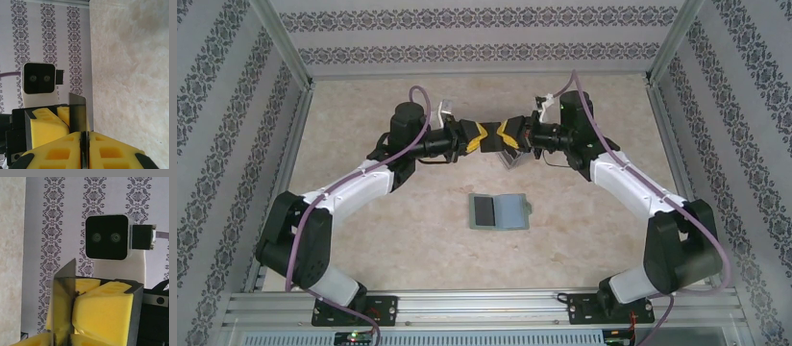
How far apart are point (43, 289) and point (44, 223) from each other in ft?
0.75

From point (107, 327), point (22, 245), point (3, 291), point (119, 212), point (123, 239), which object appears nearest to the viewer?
point (107, 327)

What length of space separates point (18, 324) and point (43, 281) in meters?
0.16

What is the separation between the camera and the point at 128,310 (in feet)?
0.41

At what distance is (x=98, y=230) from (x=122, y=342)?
108mm

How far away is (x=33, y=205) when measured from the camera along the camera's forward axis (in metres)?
0.70

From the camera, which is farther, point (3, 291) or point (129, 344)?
point (3, 291)

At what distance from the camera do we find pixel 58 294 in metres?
0.08

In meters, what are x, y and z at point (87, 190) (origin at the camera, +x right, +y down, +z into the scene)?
(0.008, -0.227, 0.679)

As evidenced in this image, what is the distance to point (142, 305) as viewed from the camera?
18.9 centimetres

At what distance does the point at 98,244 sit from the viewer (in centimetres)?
20.1

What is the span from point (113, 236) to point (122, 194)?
51.7 cm

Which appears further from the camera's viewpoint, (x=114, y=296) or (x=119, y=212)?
(x=119, y=212)

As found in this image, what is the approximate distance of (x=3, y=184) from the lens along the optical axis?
486 mm

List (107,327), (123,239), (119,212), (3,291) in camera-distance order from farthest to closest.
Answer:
(119,212) > (3,291) > (123,239) > (107,327)

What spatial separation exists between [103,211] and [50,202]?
0.584 ft

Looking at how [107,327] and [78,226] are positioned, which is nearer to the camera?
[107,327]

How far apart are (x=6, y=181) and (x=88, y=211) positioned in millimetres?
277

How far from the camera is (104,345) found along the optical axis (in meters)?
0.08

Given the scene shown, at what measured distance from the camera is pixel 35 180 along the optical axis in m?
0.69

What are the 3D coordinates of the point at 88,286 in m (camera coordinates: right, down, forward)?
(0.003, 0.018, 0.151)

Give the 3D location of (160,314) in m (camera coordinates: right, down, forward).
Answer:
(0.063, 0.044, 0.180)

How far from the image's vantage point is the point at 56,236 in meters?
0.70
